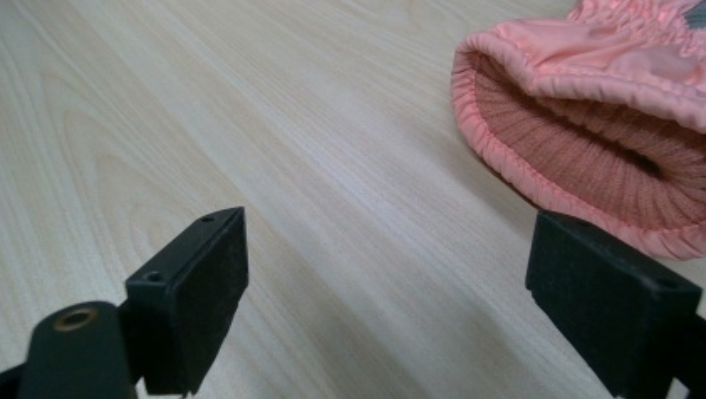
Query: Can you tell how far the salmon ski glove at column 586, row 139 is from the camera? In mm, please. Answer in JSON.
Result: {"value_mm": 118}
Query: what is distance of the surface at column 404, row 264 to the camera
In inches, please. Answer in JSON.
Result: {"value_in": 5.1}
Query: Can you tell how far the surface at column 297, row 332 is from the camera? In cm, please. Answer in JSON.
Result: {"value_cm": 12.2}
